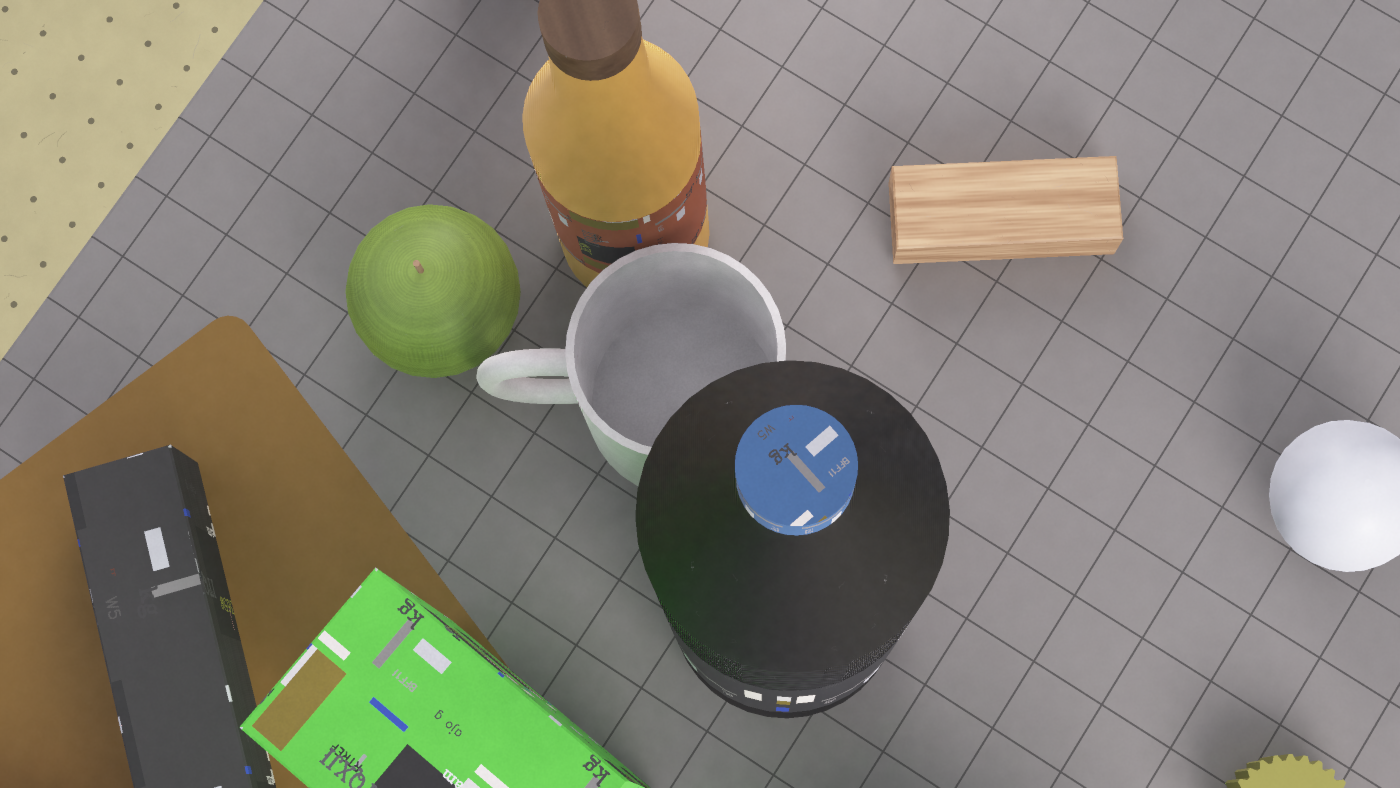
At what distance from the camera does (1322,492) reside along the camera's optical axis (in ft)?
2.519

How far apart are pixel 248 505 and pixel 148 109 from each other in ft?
3.537

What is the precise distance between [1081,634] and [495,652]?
0.226 meters

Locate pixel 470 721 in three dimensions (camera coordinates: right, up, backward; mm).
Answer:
(-70, -100, -647)

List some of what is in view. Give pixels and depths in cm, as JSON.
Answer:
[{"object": "mug", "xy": [646, 346], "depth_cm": 83.6}, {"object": "ball", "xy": [1340, 495], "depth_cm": 76.5}]

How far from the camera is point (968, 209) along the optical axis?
823 mm

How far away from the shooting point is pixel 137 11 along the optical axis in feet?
6.051

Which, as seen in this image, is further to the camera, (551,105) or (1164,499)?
(1164,499)

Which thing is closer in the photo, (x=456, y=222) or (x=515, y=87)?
(x=456, y=222)

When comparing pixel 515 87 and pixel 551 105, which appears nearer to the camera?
pixel 551 105

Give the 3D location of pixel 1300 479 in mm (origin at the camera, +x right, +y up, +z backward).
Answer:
(221, -31, -775)

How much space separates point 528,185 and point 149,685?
9.71 inches

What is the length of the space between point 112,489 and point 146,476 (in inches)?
0.53

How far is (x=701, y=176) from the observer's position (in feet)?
2.490

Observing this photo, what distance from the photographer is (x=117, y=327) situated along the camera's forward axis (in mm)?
848

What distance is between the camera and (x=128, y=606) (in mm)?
783

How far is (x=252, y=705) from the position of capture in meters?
0.807

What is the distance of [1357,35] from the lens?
85.8cm
